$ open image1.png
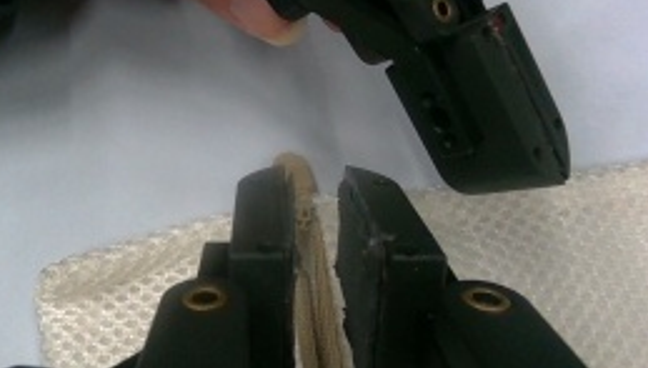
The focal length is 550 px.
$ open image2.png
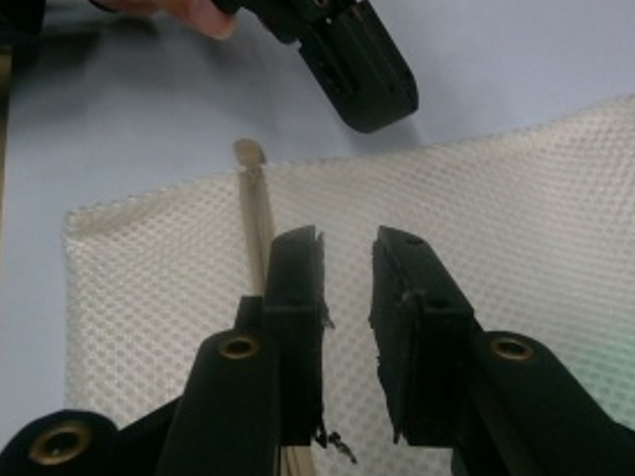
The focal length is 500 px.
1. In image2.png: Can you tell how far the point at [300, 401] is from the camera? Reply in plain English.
7.8 cm or so.
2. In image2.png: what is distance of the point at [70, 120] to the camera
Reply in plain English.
About 22.5 cm from the camera.
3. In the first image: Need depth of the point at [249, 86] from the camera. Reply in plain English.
It's 18.8 cm away.
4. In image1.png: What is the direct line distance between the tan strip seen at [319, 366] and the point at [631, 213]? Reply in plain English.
Approximately 10.2 cm.
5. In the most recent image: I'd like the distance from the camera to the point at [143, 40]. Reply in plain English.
I'd say 25.3 cm.
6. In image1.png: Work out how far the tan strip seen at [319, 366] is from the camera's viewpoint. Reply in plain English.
It's 12.9 cm away.
